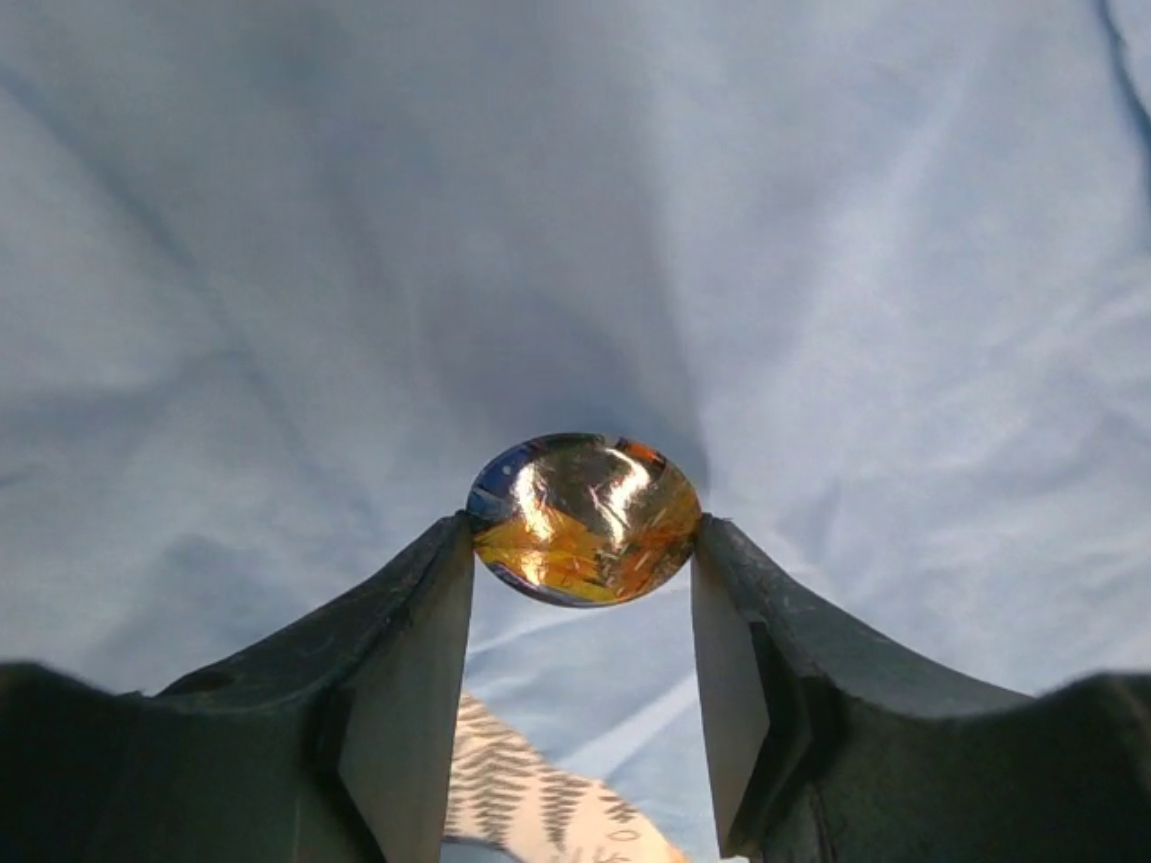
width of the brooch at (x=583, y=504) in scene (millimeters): 42
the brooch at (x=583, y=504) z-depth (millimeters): 138
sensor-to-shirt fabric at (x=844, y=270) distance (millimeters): 161
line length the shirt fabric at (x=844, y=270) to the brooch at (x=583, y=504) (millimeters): 75
